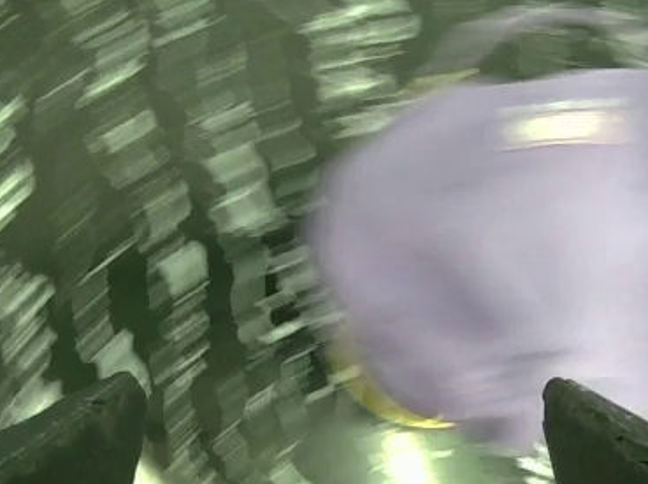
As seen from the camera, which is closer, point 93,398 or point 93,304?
point 93,398

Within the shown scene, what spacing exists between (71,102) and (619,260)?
380mm

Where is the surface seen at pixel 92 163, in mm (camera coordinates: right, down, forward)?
(-153, -51, 467)

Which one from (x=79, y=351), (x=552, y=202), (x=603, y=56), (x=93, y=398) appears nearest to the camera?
(x=93, y=398)

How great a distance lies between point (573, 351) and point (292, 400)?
0.249 metres

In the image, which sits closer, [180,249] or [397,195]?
[397,195]

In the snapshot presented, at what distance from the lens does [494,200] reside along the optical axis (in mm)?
237

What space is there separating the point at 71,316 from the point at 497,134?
12.11 inches

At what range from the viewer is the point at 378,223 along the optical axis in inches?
10.59

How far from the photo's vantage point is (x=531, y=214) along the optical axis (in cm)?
23.0

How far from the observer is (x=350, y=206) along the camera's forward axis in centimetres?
28.3

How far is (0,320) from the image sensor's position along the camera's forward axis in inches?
17.25

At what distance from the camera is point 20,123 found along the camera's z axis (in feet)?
1.538

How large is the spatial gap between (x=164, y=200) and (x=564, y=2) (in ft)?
1.096

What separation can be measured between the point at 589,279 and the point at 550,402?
0.337 ft

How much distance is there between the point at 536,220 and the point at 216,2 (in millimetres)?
348

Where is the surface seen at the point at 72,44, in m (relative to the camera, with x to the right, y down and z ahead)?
(-0.171, -0.134, 0.485)

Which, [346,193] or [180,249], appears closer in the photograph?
[346,193]

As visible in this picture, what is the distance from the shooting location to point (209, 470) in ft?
1.402

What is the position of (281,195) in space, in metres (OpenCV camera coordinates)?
(-0.028, -0.031, 0.473)

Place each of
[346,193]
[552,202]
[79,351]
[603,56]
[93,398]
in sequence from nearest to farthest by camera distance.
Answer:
1. [93,398]
2. [552,202]
3. [346,193]
4. [79,351]
5. [603,56]

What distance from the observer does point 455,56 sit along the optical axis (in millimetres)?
508

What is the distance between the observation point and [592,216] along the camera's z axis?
225 mm
